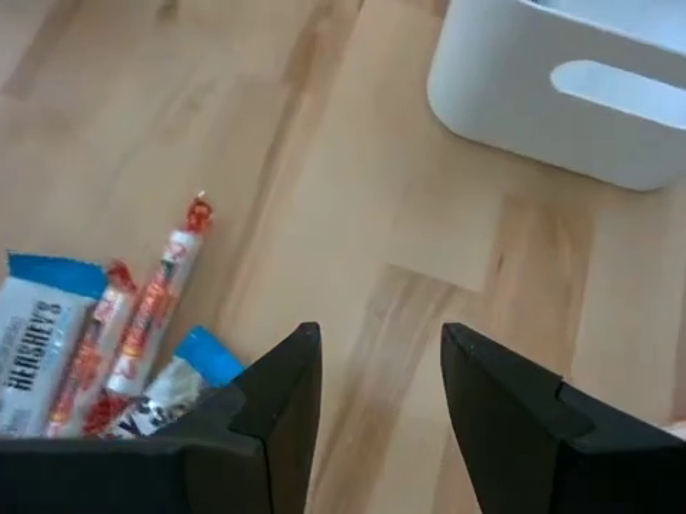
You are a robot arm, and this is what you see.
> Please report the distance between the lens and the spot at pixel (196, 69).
~20.4 cm
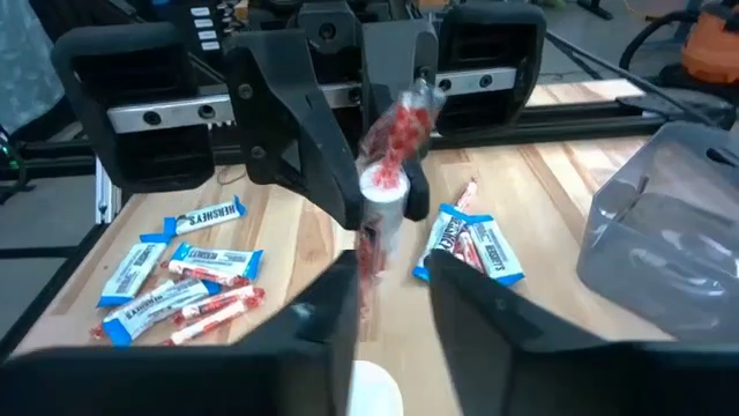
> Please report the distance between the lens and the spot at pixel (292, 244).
~39.6 cm
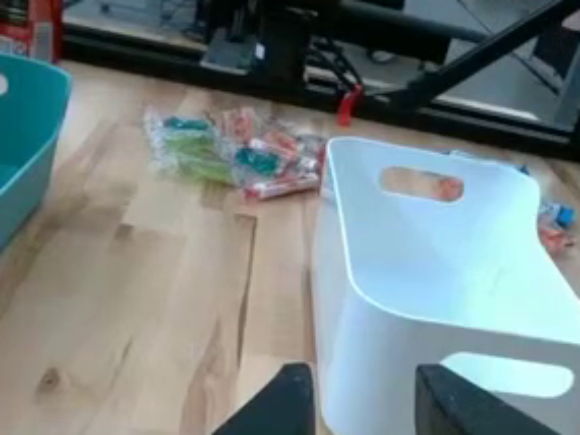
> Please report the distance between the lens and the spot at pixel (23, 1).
~62.5 cm
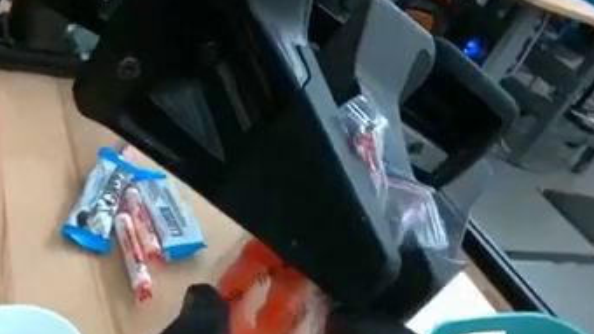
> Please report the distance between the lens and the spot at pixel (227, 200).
~11.2 cm
